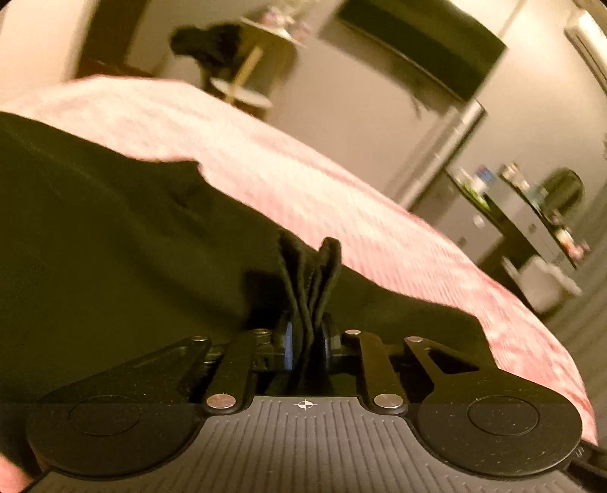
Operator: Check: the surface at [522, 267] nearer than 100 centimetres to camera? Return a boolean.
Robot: False
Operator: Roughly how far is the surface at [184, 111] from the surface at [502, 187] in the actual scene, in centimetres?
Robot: That's roughly 185 centimetres.
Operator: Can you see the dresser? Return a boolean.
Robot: True
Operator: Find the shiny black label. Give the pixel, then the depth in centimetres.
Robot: I can't spot any shiny black label.
